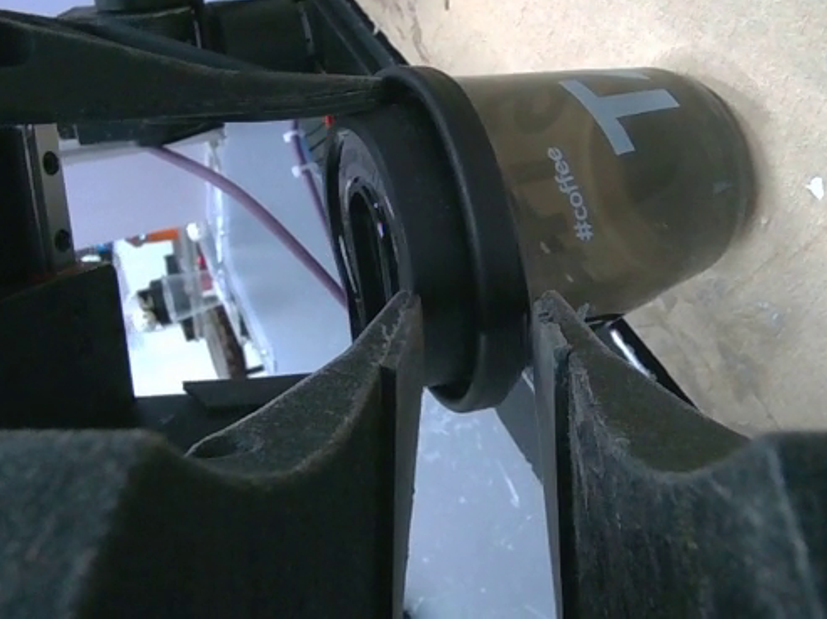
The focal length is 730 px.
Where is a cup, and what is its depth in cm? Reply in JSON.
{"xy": [618, 192], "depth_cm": 17.4}
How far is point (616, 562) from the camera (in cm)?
6.3
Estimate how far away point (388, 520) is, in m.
0.097
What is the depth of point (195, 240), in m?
1.472
